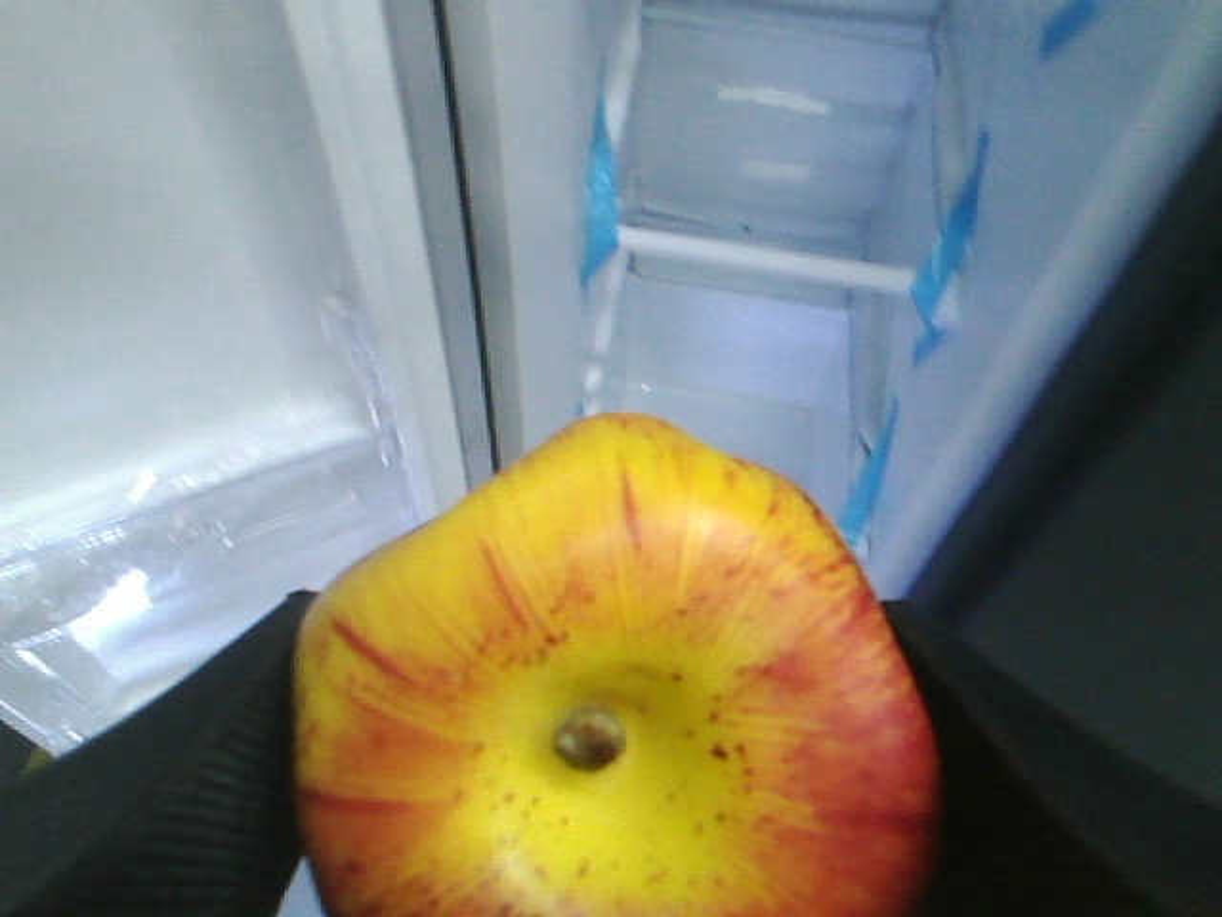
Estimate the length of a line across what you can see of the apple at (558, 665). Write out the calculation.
Physical size ≈ 6.1 cm
Edge pixels: (296, 665), (905, 665)
Apparent size = 905 − 296 = 609 px
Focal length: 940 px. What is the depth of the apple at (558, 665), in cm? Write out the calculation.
Depth = focal length × physical size / apparent size = 940 × 6.1 / 609 = 9.4 cm
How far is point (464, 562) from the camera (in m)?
0.09
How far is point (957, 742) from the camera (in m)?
0.10
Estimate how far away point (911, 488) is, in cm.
80.6
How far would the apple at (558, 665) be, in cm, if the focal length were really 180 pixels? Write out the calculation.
Depth = focal length × physical size / apparent size = 180 × 6.1 / 609 = 1.8 cm
